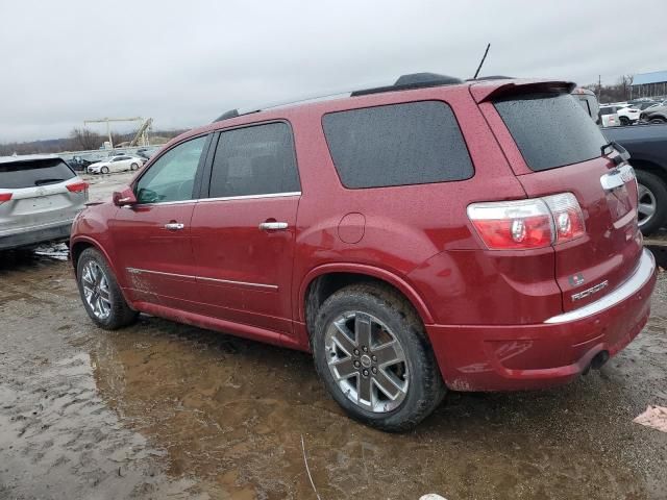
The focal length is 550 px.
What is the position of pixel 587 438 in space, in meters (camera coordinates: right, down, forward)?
(1.29, 0.96, 2.81)

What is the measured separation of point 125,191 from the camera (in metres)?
4.34

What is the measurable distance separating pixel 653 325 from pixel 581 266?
223 centimetres

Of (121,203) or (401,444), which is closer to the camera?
(401,444)

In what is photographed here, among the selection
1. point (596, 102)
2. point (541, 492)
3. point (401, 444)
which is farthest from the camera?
point (596, 102)

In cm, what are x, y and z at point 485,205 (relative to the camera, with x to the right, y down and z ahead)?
(67, -19, 243)

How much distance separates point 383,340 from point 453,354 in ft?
1.47

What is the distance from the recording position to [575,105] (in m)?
3.10

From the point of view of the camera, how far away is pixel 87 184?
8.49m

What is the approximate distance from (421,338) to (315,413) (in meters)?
0.95

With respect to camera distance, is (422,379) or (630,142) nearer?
(422,379)

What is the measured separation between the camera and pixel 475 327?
2.50 m

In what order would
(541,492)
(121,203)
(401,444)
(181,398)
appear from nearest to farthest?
(541,492) < (401,444) < (181,398) < (121,203)

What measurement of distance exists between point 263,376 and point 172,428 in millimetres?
762

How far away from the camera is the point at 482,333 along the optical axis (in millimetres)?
2492

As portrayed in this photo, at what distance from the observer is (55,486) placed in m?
2.77

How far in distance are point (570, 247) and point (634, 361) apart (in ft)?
5.47

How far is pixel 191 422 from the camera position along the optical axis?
3291 mm

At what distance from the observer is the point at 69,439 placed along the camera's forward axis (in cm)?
321

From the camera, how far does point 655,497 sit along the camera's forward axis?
2.34 meters

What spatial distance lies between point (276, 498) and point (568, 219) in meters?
1.83

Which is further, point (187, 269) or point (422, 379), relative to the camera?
point (187, 269)

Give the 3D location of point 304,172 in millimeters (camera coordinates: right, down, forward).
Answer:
(-162, -439, 3127)
